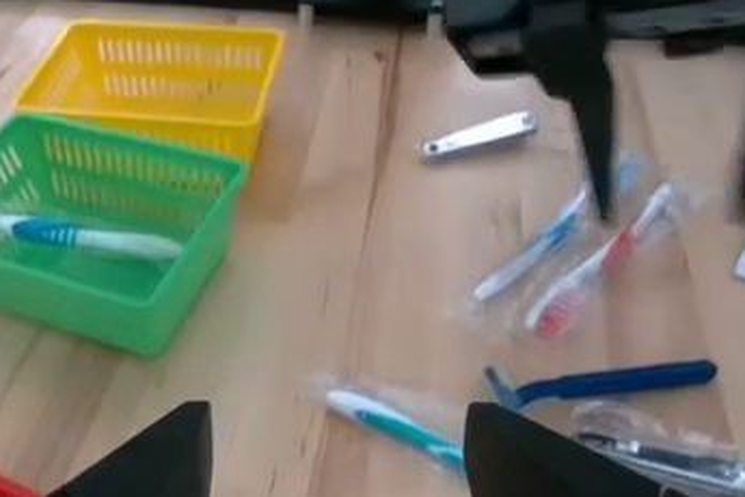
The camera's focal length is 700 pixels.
From the hand's current position, the toothbrush @ (549, 318) is to the right.
